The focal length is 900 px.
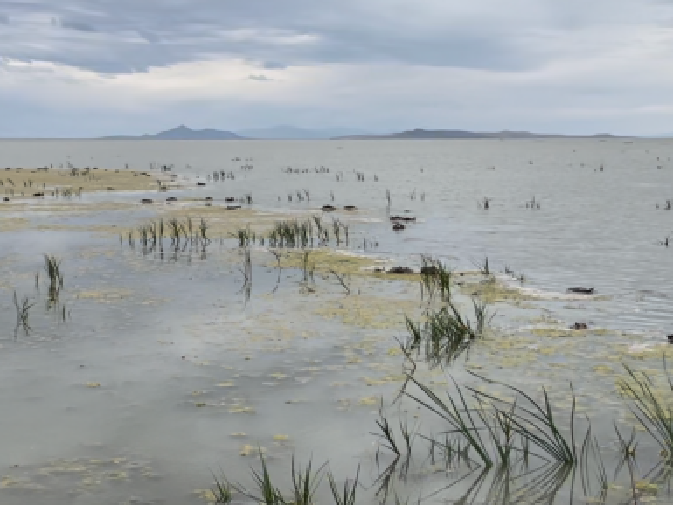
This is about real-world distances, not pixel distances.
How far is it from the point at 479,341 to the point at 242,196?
68.4ft

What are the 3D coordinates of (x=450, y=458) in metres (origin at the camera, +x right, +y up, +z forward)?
(0.72, -1.31, 5.79)

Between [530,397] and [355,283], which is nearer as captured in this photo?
[530,397]

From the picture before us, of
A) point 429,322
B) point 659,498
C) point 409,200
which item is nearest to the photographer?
point 659,498

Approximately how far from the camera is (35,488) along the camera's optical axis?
5364 mm

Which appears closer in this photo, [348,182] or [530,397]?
[530,397]

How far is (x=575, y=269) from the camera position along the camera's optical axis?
13840mm

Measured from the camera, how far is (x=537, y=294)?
1168 cm

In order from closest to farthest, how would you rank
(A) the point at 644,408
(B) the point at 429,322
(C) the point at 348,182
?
(A) the point at 644,408
(B) the point at 429,322
(C) the point at 348,182

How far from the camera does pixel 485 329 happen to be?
30.9 ft

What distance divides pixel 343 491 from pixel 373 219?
16.9m

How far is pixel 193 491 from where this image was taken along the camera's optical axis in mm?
5338

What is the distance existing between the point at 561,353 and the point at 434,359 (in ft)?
4.00

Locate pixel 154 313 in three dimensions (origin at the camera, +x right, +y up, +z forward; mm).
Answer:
(-2095, -704, 10314)

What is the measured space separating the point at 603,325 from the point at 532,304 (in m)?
1.27

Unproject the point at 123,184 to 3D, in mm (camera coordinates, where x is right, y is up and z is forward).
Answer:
(-8207, 2625, 34353)

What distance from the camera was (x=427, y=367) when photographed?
798cm

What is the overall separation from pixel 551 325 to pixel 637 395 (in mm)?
3089

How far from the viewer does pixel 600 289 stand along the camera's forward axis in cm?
1215

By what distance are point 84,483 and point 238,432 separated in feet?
4.08

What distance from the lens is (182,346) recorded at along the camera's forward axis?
874 cm

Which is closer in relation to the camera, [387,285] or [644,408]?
[644,408]

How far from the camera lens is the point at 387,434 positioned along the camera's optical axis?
572cm
